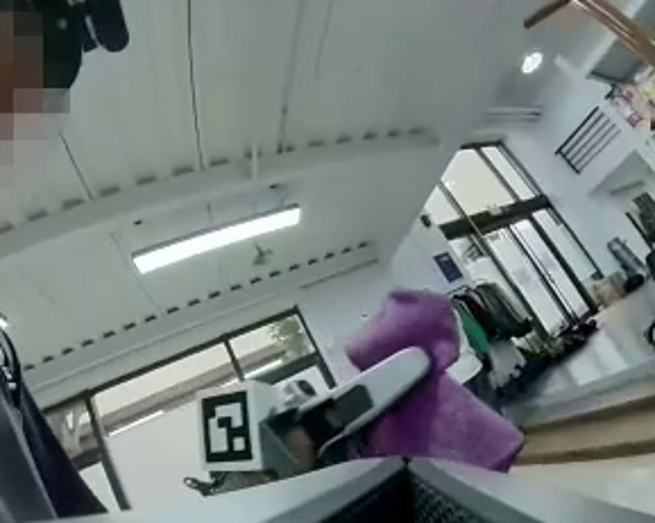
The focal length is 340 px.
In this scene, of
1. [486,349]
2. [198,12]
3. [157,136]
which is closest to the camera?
[198,12]

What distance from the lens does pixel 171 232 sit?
272.1cm

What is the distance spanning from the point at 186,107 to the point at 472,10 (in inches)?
75.80

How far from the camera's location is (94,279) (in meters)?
2.714

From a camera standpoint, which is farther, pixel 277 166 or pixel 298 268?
pixel 298 268

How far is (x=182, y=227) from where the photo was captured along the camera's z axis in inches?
107.86

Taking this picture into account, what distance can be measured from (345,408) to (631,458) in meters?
2.266

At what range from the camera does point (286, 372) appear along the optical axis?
4016mm

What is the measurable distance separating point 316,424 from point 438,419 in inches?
3.58

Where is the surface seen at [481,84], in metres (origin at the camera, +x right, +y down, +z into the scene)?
(1.209, -1.516, 2.526)

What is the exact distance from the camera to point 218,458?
0.243 m

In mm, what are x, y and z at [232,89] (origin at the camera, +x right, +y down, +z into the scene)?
(-572, -986, 1934)

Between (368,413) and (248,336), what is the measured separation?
413.6 centimetres

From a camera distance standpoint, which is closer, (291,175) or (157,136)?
(157,136)

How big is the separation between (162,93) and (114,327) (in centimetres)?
263.0

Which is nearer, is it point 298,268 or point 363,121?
point 363,121

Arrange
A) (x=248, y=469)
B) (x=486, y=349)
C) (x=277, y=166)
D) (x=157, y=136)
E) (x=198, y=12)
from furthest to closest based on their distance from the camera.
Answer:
(x=486, y=349) → (x=277, y=166) → (x=157, y=136) → (x=198, y=12) → (x=248, y=469)

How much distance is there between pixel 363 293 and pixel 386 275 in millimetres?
447

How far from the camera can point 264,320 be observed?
4.274 metres

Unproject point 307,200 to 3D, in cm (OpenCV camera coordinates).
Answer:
(-19.3, -56.1, 319.8)

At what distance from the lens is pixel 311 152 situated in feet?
8.553

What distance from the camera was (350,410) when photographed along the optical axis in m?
0.231

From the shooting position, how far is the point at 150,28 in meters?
1.440
